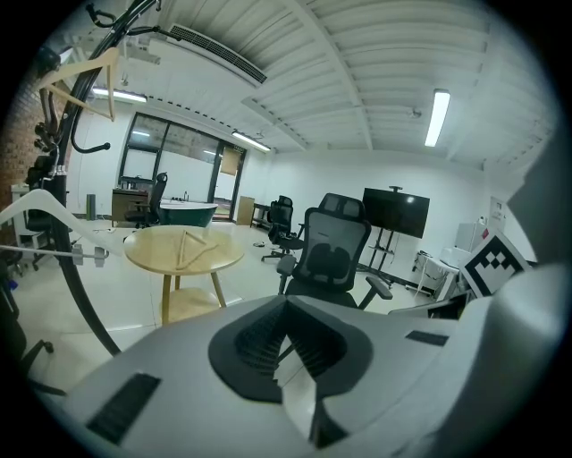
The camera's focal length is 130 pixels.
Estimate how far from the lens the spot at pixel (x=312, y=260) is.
Depth: 115.2 centimeters.

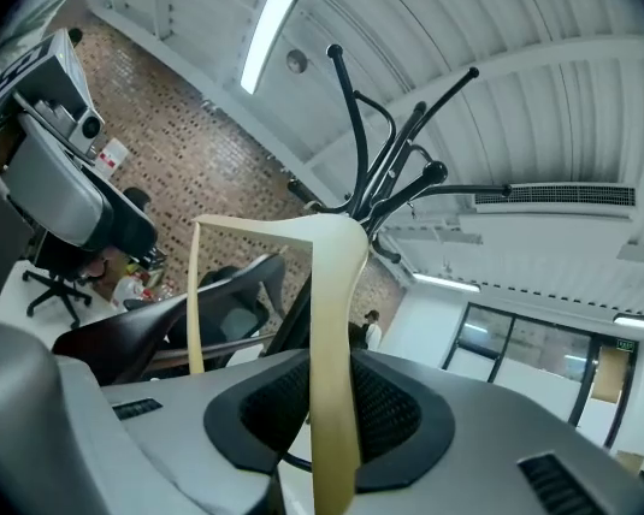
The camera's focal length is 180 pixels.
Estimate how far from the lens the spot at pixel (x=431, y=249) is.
Depth: 397.3 centimeters.

